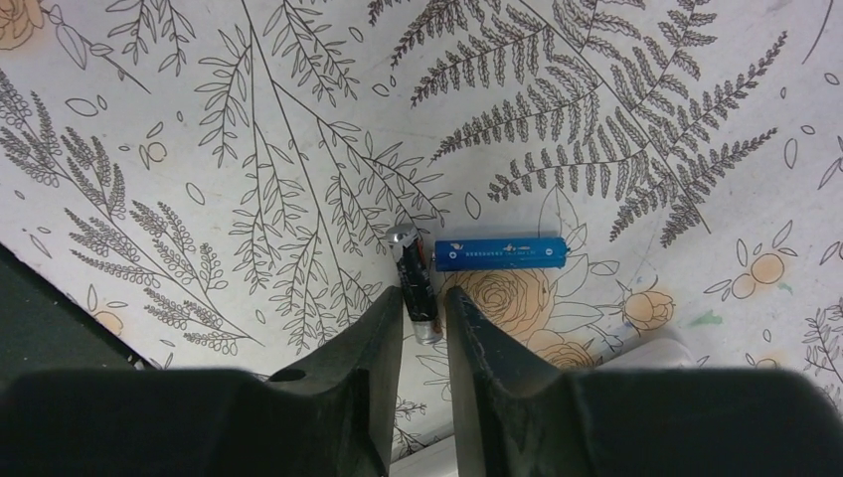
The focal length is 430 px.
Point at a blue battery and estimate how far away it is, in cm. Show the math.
Position in the image: (490, 253)
Edges: (434, 256), (566, 251)
Size in the image = √((566 - 434)² + (256 - 251)²) = 132 px
Real size ≈ 4.2 cm
Depth = focal length × real size / size in the image = 430 × 4.2 / 132 = 13.7 cm
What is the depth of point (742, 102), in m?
0.13
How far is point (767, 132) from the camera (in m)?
0.14
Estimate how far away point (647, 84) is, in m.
0.13
